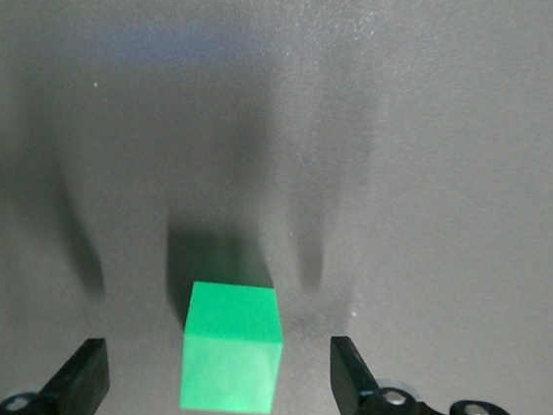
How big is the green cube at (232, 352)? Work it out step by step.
True size ≈ 4.8 cm
Opposite edges: (228, 412), (237, 285)
Size in pixels = √((237 − 228)² + (412 − 285)²) = 127 px
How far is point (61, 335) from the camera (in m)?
0.17
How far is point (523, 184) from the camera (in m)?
0.15
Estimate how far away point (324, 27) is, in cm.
12.8
